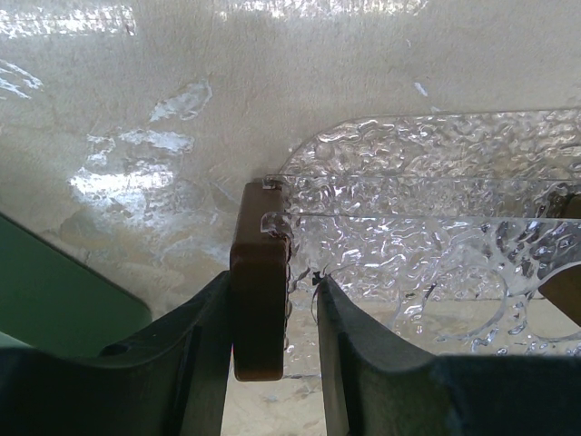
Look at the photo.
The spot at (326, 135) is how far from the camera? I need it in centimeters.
Depth: 18.3 cm.
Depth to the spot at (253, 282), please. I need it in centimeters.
I'd say 12.1 cm.
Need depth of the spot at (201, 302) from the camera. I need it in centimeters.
Depth: 10.5 cm.
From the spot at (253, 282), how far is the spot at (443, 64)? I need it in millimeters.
Approximately 143 mm.
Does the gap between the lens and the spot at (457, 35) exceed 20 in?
no
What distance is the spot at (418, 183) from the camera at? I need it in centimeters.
Roughly 20.0 cm from the viewpoint.
